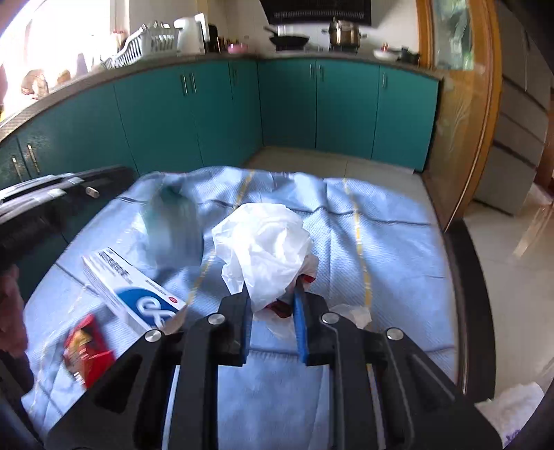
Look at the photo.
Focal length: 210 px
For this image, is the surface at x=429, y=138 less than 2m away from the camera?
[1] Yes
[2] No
1
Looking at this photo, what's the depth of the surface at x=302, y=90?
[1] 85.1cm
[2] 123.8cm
2
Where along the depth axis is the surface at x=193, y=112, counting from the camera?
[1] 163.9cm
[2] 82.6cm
2
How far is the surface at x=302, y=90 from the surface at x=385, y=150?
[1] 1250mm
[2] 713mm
2
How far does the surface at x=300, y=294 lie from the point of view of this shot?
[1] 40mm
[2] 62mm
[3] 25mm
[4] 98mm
4
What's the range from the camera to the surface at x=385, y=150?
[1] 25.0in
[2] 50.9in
2
